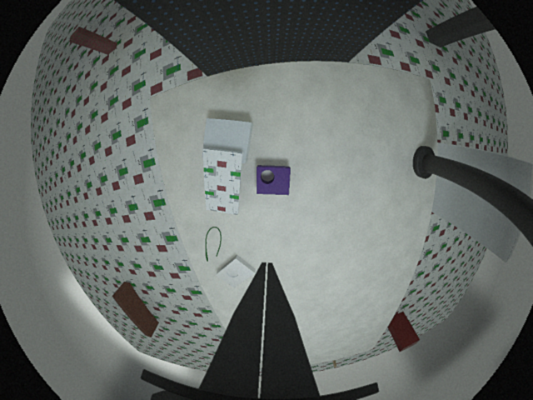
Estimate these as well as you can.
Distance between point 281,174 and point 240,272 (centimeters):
28 cm
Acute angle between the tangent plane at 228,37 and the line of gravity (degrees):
0°
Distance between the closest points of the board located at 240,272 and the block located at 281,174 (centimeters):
18 cm
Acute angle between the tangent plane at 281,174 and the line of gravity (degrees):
90°
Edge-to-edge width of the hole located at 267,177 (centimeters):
3 cm
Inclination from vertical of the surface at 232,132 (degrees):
90°
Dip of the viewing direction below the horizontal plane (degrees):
71°
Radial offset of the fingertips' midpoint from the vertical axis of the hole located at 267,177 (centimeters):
1 cm
